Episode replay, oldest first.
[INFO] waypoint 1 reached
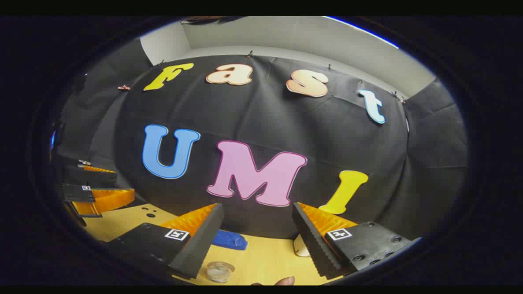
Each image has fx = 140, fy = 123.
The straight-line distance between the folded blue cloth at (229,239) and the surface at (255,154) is 22.1 in.
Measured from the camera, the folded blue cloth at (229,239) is 23.7 in away.
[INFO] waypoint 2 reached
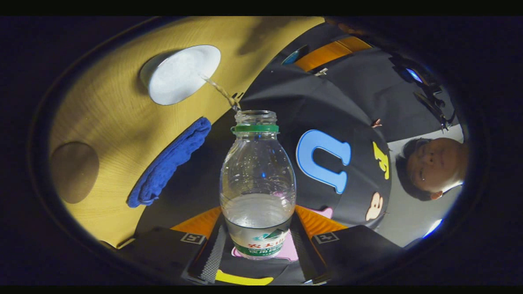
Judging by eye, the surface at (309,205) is 21.3 in from the camera.
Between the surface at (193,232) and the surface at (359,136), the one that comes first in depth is the surface at (193,232).
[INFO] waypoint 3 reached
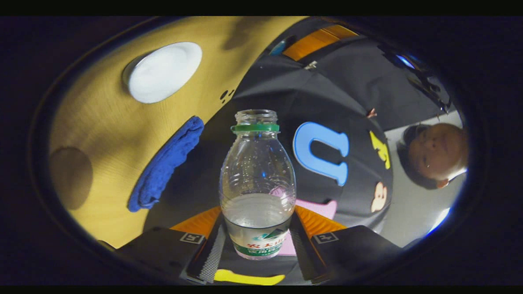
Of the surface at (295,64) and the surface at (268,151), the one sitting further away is the surface at (295,64).
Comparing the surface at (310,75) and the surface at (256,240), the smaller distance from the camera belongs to the surface at (256,240).
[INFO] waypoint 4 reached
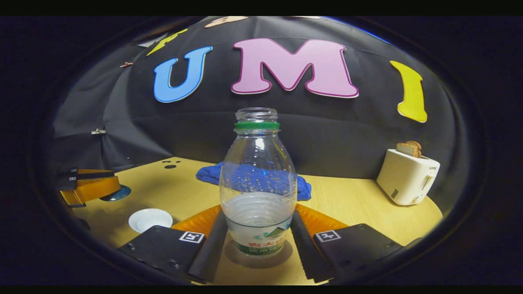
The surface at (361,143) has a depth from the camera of 16.7 in.
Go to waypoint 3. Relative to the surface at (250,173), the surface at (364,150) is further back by 20.5 in.
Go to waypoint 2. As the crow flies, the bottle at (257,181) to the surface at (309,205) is 21.9 in.
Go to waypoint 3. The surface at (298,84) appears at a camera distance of 23.4 in.
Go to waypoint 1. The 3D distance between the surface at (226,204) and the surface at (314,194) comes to 17.8 in.
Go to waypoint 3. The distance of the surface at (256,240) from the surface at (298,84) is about 27.0 in.
